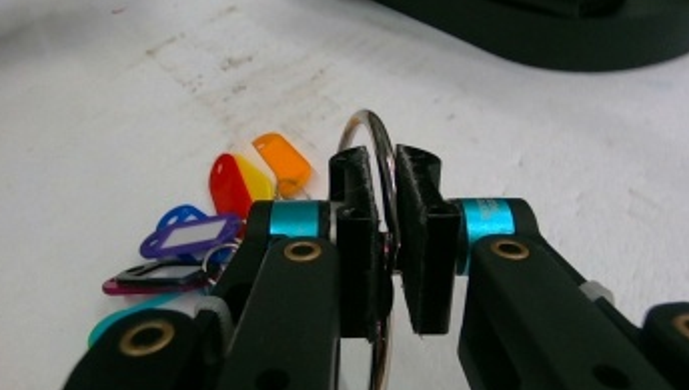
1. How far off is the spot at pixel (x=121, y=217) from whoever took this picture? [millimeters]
210 millimeters
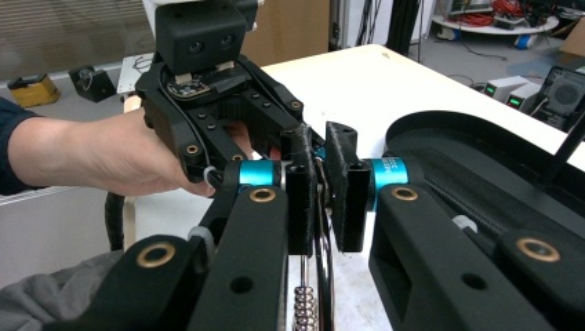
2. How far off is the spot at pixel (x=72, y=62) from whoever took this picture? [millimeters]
2163 millimeters
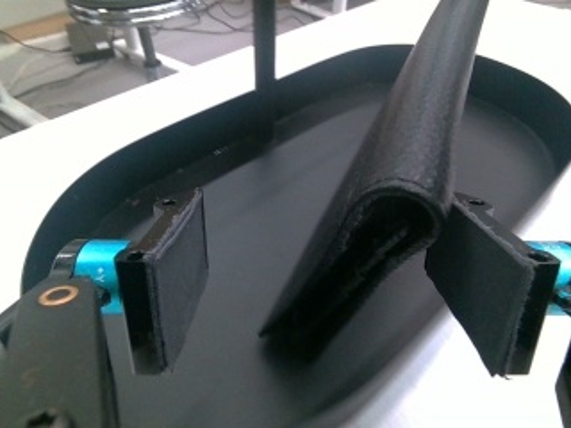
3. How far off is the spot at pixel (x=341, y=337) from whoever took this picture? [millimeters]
152 millimeters
